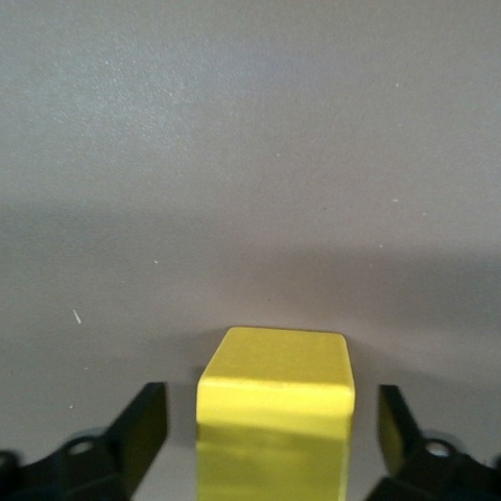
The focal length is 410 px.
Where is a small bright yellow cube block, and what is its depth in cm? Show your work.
Pixel: (276, 386)
Edges: (196, 414), (352, 414)
Size in pixels = 352 − 196 = 156 px
Actual size ≈ 4.9 cm
Distance from the camera = focal length × actual size ÷ size in pixels = 410 × 4.9 ÷ 156 = 12.9 cm
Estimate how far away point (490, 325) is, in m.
0.169
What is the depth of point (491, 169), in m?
0.159
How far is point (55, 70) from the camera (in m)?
0.157
